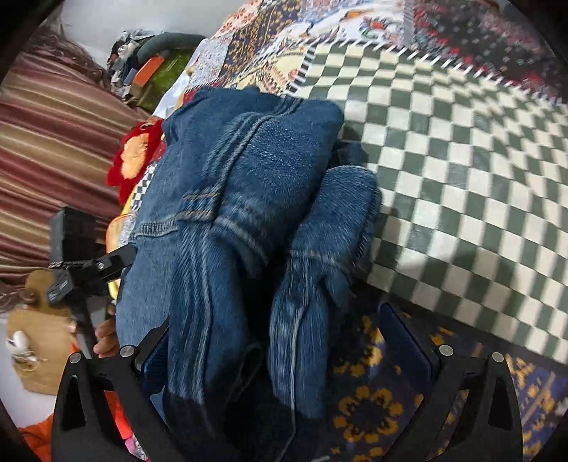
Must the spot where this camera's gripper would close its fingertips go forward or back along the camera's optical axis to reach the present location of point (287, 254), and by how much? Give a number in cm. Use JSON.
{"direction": "back", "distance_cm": 5.0}

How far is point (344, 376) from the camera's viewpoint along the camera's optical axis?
4.41 inches

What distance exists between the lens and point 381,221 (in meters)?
0.120

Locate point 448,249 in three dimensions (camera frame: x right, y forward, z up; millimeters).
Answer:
(90, 96, -6)

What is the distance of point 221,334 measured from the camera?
67mm

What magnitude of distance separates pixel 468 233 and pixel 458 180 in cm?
3.1

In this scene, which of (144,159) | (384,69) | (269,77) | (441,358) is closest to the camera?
(441,358)

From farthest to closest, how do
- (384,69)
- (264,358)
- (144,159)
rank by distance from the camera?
(144,159), (384,69), (264,358)

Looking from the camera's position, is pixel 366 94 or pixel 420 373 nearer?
pixel 420 373

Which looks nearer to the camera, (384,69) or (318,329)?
(318,329)

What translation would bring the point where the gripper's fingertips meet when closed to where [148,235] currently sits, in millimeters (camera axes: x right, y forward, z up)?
(-116, 27, 39)

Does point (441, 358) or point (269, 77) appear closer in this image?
point (441, 358)

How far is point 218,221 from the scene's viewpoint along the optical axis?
7.1 centimetres

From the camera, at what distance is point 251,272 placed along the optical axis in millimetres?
75

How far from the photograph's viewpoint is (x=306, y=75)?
5.77 inches

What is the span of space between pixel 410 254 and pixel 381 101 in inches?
4.11

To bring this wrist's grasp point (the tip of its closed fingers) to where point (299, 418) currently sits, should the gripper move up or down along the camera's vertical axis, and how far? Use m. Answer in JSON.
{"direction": "down", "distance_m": 0.037}

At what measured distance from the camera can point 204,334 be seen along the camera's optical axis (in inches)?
2.60

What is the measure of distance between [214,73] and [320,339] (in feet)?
1.710

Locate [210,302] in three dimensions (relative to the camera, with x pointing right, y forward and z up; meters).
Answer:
(-0.025, 0.068, -0.021)

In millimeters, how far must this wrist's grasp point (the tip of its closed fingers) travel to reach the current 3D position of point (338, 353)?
47

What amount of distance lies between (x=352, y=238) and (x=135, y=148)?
27.74 inches

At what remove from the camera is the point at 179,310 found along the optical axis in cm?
7.0

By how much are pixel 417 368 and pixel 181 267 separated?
0.096m

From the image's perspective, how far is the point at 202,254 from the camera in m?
0.070

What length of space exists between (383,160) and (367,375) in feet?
0.433

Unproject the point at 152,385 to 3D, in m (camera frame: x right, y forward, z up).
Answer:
(-0.050, 0.056, -0.055)
